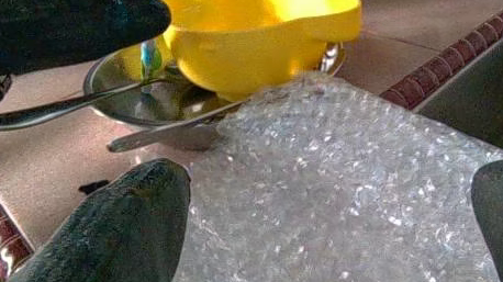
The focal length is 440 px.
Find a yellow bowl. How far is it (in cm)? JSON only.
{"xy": [242, 36], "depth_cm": 23.6}
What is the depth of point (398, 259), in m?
0.137
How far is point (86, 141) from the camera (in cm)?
26.8
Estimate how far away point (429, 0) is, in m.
0.405
